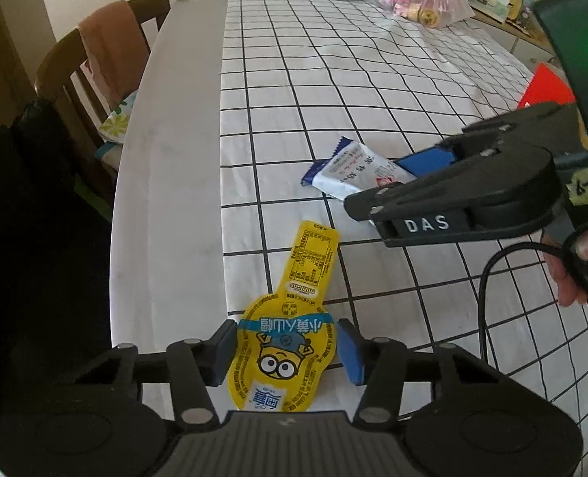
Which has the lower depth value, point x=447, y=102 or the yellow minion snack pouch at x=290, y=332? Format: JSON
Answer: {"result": "yellow minion snack pouch at x=290, y=332"}
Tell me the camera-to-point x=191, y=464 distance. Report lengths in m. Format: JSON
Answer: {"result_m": 0.043}
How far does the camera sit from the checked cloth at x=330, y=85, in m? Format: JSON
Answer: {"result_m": 0.300}
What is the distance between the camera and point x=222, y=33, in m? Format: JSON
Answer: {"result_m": 0.374}
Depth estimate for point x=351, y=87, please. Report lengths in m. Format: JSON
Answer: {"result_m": 0.302}
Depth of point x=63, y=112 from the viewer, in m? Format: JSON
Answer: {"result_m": 0.396}
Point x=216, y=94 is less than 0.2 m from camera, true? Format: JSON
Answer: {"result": false}
